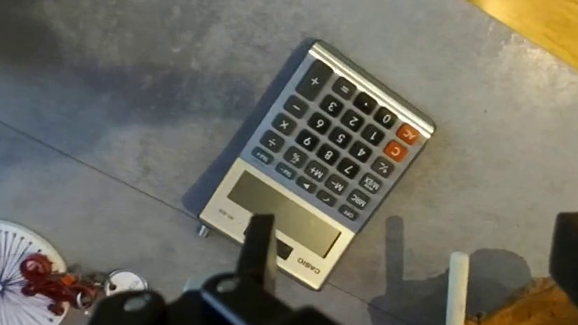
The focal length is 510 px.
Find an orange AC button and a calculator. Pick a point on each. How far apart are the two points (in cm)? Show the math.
Orange AC button: pixel (408, 135), depth ≈ 34.7 cm
Calculator: pixel (339, 138), depth ≈ 34.7 cm
Offset in the image plane ≈ 4.6 cm
Depth offset = 34.7 - 34.7 = 0.0 cm
Distance = √(offset in the image plane² + depth offset²) = √(4.6² + 0.0²) = 4.6 cm
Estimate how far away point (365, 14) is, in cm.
33.5
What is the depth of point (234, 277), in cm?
11.8
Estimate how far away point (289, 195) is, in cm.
35.8
